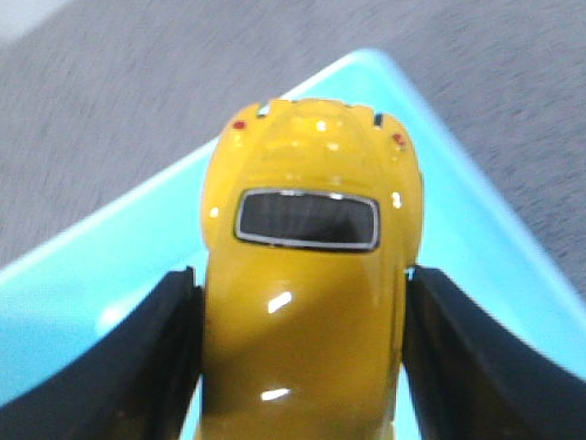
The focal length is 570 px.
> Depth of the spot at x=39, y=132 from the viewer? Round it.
The spot at x=39, y=132 sits about 42cm away.
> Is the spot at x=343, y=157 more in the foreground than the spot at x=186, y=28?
yes
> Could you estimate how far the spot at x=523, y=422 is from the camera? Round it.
7cm from the camera.
